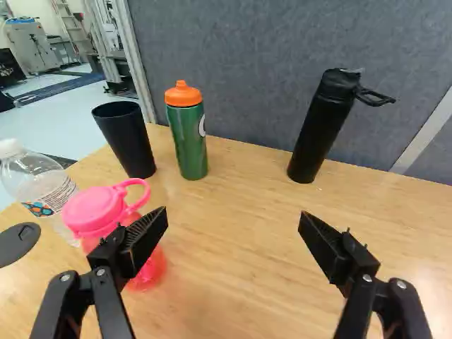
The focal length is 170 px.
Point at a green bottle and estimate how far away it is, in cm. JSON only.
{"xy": [186, 116], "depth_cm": 32.4}
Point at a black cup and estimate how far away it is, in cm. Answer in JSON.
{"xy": [120, 120], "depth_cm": 32.2}
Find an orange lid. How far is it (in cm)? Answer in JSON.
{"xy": [182, 95], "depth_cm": 30.9}
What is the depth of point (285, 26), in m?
0.388
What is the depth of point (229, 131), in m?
0.608
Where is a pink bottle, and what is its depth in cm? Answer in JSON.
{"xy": [93, 212], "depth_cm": 16.7}
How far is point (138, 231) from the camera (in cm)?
13.6
